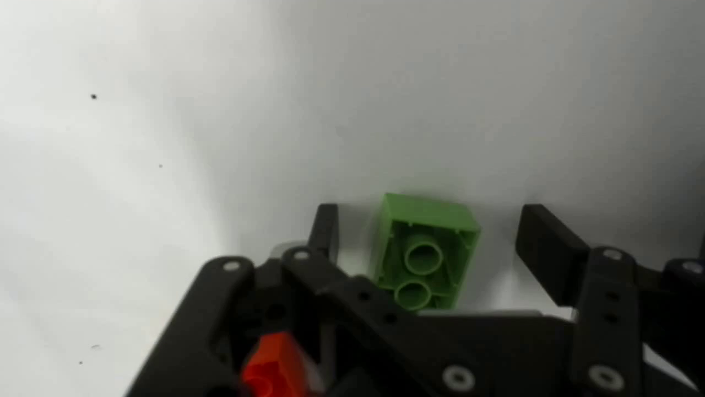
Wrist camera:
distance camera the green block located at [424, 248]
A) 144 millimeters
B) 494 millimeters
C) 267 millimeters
A) 144 millimeters

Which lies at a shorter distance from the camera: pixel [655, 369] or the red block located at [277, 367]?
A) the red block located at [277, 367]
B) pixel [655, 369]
B) pixel [655, 369]

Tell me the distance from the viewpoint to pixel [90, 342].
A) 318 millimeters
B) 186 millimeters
B) 186 millimeters

